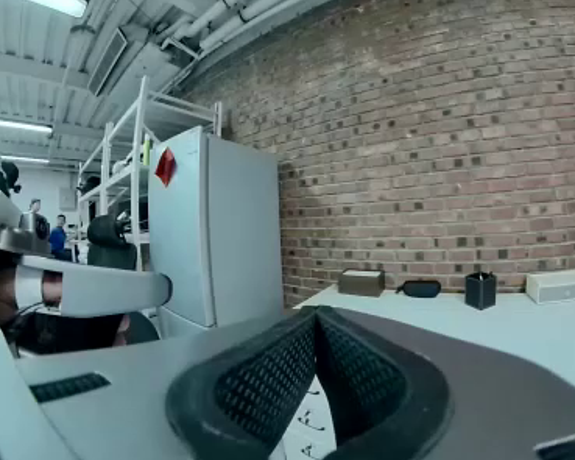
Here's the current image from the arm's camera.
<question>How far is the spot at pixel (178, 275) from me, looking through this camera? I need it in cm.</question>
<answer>108.0 centimeters</answer>
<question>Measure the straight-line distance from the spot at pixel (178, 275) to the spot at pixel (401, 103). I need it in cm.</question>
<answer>135.1 centimeters</answer>
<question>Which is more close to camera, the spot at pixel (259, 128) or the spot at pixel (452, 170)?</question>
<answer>the spot at pixel (452, 170)</answer>
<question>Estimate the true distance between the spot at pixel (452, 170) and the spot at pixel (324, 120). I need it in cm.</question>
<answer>73.0 centimeters</answer>
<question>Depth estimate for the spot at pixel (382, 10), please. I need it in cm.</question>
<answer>92.9 centimeters</answer>
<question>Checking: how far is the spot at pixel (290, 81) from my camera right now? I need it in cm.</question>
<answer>133.6 centimeters</answer>
